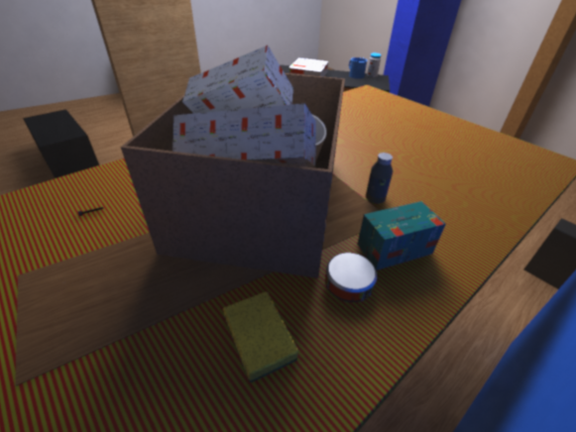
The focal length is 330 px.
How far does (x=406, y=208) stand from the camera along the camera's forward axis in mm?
605

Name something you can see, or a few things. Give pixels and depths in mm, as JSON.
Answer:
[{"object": "box", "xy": [250, 135], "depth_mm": 463}, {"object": "sponge", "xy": [260, 336], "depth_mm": 463}]

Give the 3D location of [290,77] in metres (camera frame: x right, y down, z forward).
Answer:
(0.007, -0.319, 0.748)

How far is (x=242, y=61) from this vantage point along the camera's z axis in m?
0.552

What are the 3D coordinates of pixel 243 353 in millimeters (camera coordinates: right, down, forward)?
(-60, 185, 444)

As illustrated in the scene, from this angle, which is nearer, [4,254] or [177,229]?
[177,229]

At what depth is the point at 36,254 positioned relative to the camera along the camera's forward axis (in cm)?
60.8

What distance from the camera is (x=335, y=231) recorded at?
2.187ft

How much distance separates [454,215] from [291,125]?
0.472 metres

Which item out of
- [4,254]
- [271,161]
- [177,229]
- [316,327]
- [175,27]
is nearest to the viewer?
[271,161]

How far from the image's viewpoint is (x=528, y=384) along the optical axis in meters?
0.574

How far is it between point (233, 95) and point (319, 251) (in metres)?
0.303

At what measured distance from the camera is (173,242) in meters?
0.580

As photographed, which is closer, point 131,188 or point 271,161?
point 271,161

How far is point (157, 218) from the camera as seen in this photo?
54.8cm

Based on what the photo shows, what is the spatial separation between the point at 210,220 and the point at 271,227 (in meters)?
0.099

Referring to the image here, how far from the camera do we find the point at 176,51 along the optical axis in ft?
5.664

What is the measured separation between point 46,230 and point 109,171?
21.6 centimetres
